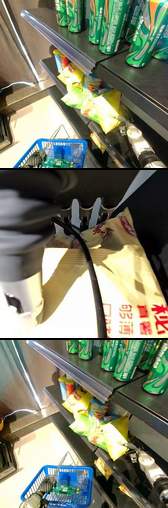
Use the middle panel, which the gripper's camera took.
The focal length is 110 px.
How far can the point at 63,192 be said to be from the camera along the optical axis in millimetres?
65

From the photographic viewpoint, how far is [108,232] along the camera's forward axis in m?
0.153

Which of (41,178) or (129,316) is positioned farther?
(129,316)

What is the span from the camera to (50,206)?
0.053 metres

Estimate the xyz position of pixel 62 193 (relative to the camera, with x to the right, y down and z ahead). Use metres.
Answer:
(-0.013, -0.035, 0.065)

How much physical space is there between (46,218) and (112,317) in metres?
0.093

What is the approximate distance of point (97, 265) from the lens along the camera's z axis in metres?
0.124

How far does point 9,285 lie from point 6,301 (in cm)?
1.9

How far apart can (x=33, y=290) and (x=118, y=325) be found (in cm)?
7.5

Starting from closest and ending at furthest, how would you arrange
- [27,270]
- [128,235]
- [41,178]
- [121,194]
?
[41,178] < [27,270] < [121,194] < [128,235]

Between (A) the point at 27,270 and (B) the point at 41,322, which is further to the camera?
(B) the point at 41,322

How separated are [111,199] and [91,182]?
37 mm

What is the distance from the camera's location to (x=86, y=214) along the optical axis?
0.139 m

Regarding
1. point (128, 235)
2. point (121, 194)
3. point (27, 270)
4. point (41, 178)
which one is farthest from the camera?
point (128, 235)

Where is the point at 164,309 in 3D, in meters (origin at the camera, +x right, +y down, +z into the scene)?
(0.068, 0.048, 0.103)

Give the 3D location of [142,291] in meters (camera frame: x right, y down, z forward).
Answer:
(0.053, 0.035, 0.109)

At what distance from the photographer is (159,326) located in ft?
0.317

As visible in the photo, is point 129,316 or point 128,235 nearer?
point 129,316

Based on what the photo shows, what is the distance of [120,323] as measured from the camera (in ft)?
0.311

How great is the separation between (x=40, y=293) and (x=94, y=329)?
5.4 cm

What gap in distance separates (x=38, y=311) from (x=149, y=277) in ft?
0.362

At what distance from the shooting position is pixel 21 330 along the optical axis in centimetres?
9.2

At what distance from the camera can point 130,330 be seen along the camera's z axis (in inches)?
3.69
